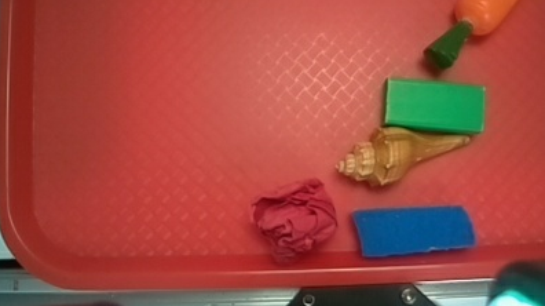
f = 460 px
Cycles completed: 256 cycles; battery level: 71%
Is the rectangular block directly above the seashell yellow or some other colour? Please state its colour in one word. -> Green
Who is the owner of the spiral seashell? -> The owner of the seashell cannot be determined from the photograph.
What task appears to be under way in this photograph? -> Picking up assorted objects
What would you say the width of the crumpled red cloth near (295, 217) is in cm? Tell me briefly. -> 4.6cm, roughly.
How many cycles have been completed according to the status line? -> 256 cycles
